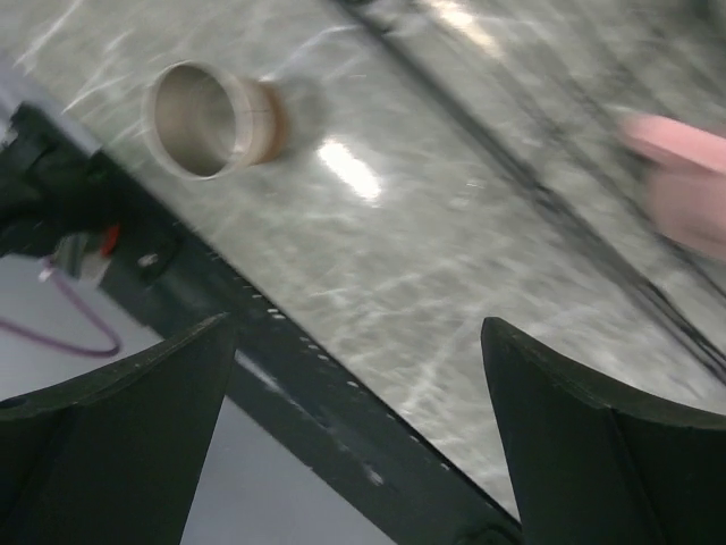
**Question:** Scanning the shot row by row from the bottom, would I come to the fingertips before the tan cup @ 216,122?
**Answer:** Yes

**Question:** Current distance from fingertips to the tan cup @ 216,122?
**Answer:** About 30 centimeters

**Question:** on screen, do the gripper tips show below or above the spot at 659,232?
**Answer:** Below

